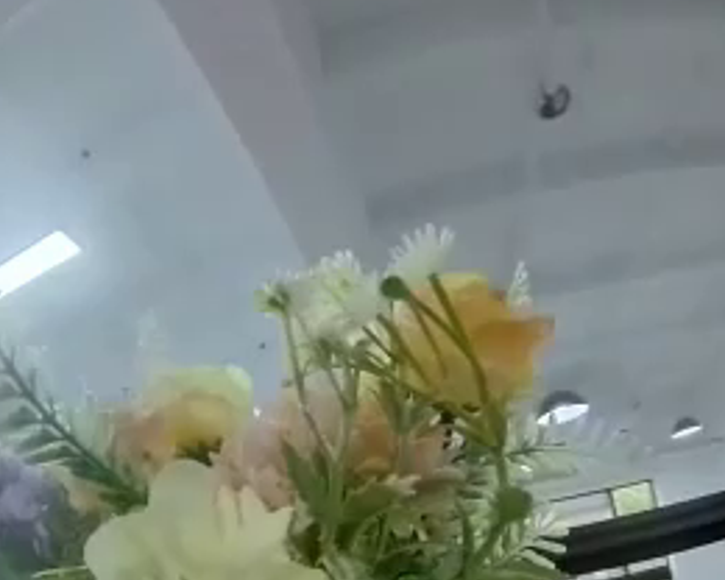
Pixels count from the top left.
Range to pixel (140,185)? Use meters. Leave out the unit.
2.81
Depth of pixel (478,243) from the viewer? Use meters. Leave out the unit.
4.04
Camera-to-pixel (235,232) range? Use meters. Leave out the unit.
3.38
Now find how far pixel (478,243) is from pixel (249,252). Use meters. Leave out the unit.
2.02
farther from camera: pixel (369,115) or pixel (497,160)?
pixel (497,160)
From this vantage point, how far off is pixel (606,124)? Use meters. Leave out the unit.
3.24
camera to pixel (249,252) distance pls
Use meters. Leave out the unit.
3.58
